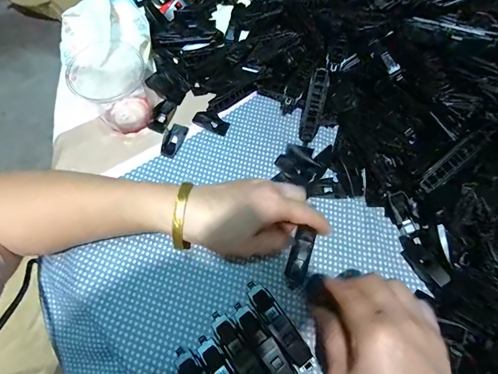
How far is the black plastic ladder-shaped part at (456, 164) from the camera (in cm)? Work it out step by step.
Endpoints: (426, 193), (494, 130)
True span ≈ 8.3 cm
Apparent span = sqrt((494 - 426)^2 + (193 - 130)^2) = 93 px
Focal length ≈ 320 px
Distance from the camera = focal length * true span / apparent span = 320 * 8.3 / 93 = 28.6 cm
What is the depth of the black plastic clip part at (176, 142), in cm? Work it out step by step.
Endpoints: (180, 124), (165, 156)
True span ≈ 3.9 cm
Apparent span = sqrt((180 - 165)^2 + (156 - 124)^2) = 35 px
Distance from the camera = focal length * true span / apparent span = 320 * 3.9 / 35 = 35.7 cm
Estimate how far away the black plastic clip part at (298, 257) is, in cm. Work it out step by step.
Endpoints: (308, 227), (290, 288)
True span ≈ 6.0 cm
Apparent span = sqrt((308 - 290)^2 + (288 - 227)^2) = 64 px
Distance from the camera = focal length * true span / apparent span = 320 * 6.0 / 64 = 30.0 cm
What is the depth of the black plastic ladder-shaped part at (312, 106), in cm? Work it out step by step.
Endpoints: (323, 68), (304, 145)
True span ≈ 8.5 cm
Apparent span = sqrt((323 - 304)^2 + (145 - 68)^2) = 79 px
Distance from the camera = focal length * true span / apparent span = 320 * 8.5 / 79 = 34.4 cm
